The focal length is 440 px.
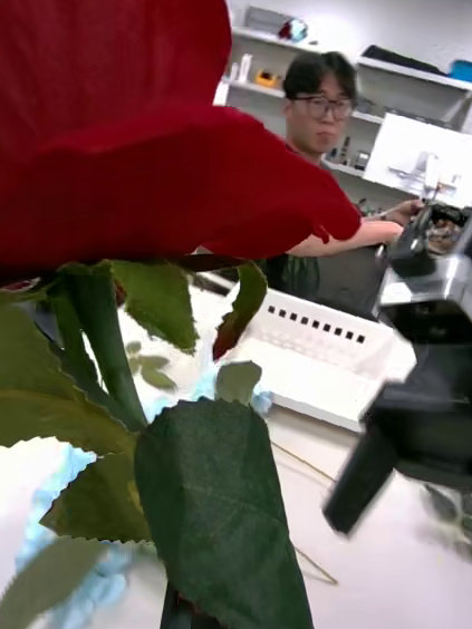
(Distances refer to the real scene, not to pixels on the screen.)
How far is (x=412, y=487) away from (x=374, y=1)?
547.0 cm

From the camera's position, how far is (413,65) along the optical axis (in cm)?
475.6

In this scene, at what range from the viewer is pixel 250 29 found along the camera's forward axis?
4910mm

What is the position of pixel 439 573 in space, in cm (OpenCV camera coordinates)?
(24.9, 31.9, 52.3)

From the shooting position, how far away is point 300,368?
2.890 ft

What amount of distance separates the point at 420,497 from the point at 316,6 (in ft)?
18.04

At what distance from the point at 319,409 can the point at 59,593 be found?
18.10 inches

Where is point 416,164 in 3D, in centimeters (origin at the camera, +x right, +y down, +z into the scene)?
(115.4, -95.9, 283.1)

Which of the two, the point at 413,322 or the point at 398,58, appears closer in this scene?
the point at 413,322

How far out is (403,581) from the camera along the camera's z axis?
0.50 m

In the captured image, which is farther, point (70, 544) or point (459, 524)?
point (459, 524)

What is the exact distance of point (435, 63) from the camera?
4737 mm

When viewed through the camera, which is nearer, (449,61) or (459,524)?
(459,524)

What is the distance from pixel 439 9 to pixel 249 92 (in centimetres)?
206.8

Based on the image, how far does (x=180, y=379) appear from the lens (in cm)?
75.7

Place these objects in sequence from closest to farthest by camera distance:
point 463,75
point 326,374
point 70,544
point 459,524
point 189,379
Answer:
point 70,544, point 459,524, point 189,379, point 326,374, point 463,75

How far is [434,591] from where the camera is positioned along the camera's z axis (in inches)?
19.67

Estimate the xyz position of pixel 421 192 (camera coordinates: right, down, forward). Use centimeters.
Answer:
(120.1, -79.2, 287.2)

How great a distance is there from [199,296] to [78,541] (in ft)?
2.52

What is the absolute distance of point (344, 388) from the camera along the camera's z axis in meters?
0.85

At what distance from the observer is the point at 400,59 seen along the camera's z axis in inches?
187.82

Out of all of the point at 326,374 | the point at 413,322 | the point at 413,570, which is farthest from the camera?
the point at 326,374

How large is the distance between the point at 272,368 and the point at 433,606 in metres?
0.46
